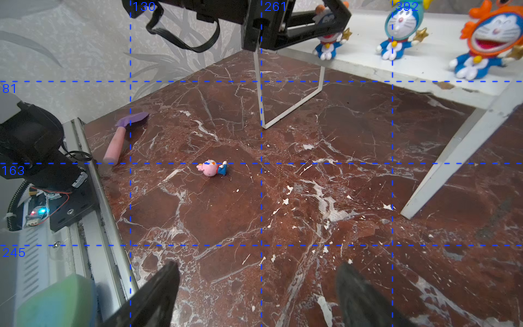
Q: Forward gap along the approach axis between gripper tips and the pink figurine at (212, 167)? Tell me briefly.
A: About 0.227 m, forward only.
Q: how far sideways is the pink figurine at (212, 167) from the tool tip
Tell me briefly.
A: 0.072 m left or so.
